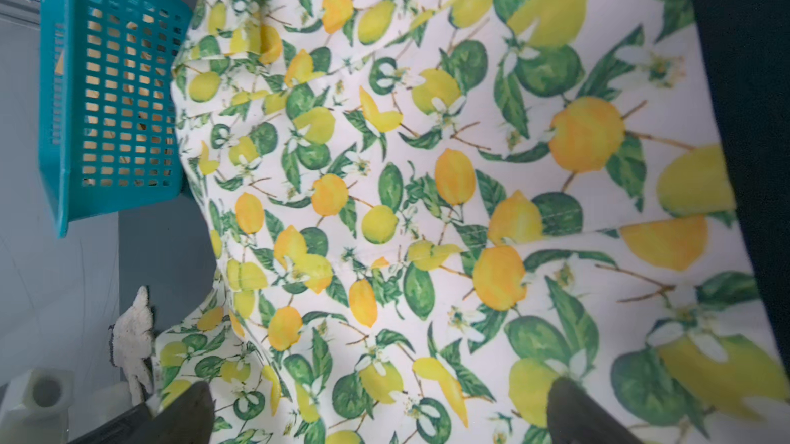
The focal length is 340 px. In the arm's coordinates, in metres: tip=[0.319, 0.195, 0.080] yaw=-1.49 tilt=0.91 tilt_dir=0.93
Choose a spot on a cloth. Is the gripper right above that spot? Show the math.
Cloth: at (454, 160)
Going straight down, the gripper lands at: (484, 345)
Offset right in the image ~ -0.010 m
Offset up in the image ~ 0.074 m
Image right, in the arm's axes = (cos(yaw), sin(yaw)) = (cos(-1.49), sin(-1.49)) = (0.081, -0.997)
Image up, in the arm's axes = (-sin(yaw), cos(yaw)) = (0.997, 0.081)
Move = offset right * image right + offset up * image up = -0.010 * (0.081, -0.997) + 0.074 * (0.997, 0.081) = (0.073, 0.016) m
New position = tip + move = (0.319, 0.195) + (0.073, 0.016) = (0.392, 0.211) m
Length of the move = sqrt(0.073**2 + 0.016**2) = 0.075 m
Lined up (within 0.02 m)? 0.075 >= 0.02, so no
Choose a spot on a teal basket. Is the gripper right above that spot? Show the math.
Teal basket: at (111, 20)
Going straight down, the gripper lands at: (484, 345)
Offset right in the image ~ -0.297 m
Offset up in the image ~ 0.222 m
Image right, in the arm's axes = (cos(yaw), sin(yaw)) = (cos(-1.49), sin(-1.49)) = (0.081, -0.997)
Image up, in the arm's axes = (-sin(yaw), cos(yaw)) = (0.997, 0.081)
Move = offset right * image right + offset up * image up = -0.297 * (0.081, -0.997) + 0.222 * (0.997, 0.081) = (0.197, 0.314) m
New position = tip + move = (0.319, 0.195) + (0.197, 0.314) = (0.516, 0.509) m
Length of the move = sqrt(0.197**2 + 0.314**2) = 0.371 m
Lined up (within 0.02 m)? 0.371 >= 0.02, so no
